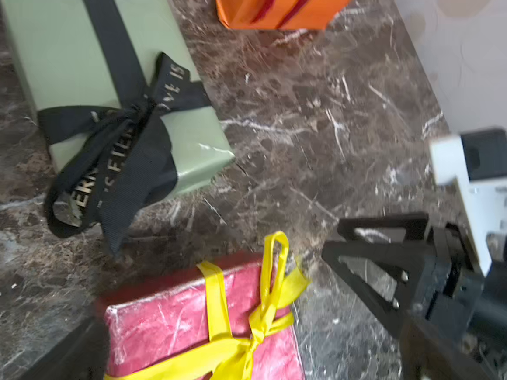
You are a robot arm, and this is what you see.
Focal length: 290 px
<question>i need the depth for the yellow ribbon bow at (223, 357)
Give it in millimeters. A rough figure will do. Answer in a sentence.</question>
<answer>Looking through the camera, the yellow ribbon bow at (223, 357) is about 202 millimeters away.</answer>
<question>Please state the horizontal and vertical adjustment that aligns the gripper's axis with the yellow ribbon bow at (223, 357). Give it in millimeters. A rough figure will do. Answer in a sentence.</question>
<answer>Relative to where the gripper currently aims, the yellow ribbon bow at (223, 357) lies 20 millimeters left and 112 millimeters down.</answer>
